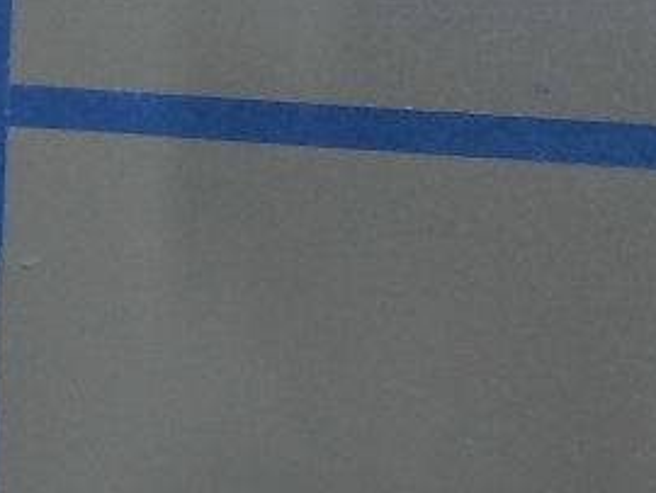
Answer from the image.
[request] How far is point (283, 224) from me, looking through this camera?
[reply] The depth is 10.7 inches.
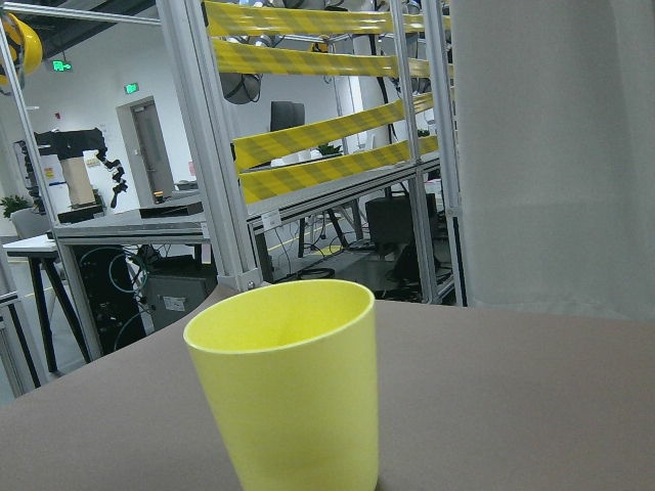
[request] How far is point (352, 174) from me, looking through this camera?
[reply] The depth is 75.8 inches.
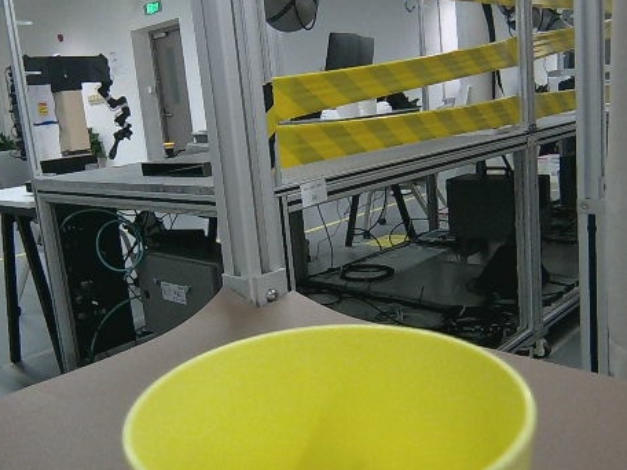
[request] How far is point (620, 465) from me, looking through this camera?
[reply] The depth is 10.1 inches.
